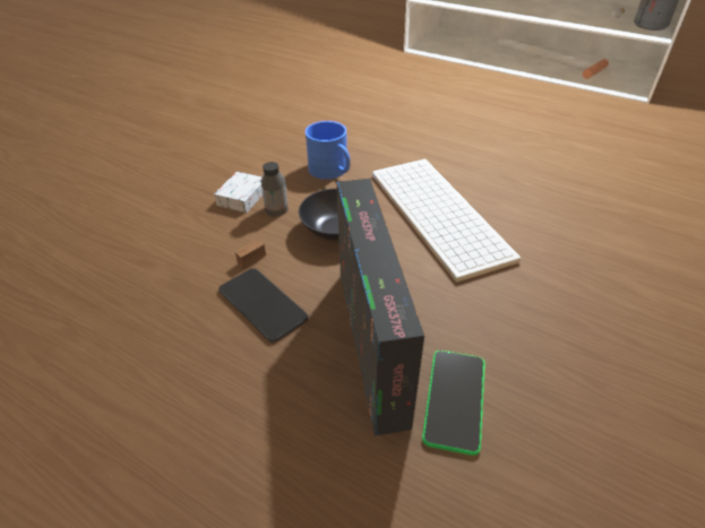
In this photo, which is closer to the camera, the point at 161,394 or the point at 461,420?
the point at 461,420

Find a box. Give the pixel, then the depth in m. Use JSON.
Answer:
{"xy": [239, 192], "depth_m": 1.024}

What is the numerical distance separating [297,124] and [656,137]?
88.2 centimetres

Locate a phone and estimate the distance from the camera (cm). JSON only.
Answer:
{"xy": [264, 304], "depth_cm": 82.8}

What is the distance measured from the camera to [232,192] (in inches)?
40.33

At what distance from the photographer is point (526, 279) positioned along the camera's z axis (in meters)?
0.874

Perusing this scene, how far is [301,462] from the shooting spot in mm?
639

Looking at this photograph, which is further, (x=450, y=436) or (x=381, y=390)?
(x=450, y=436)

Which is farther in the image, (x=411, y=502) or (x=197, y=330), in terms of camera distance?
(x=197, y=330)

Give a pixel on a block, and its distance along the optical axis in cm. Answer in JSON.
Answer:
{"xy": [250, 253], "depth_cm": 89.6}

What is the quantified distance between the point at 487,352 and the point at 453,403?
0.370ft

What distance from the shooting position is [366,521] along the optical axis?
0.586 meters

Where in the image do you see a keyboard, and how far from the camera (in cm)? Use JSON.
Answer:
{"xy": [445, 221], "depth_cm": 97.3}

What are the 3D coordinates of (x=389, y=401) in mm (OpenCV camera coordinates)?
(45, 167, 614)

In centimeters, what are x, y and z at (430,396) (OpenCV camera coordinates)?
(10.8, 18.2, 69.8)

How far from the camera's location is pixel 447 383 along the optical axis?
71.2 cm

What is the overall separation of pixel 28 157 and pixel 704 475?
1413 mm

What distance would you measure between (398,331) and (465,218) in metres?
0.490

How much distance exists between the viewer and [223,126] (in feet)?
4.243

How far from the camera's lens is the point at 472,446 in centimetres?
64.4

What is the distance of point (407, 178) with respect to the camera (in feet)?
3.539
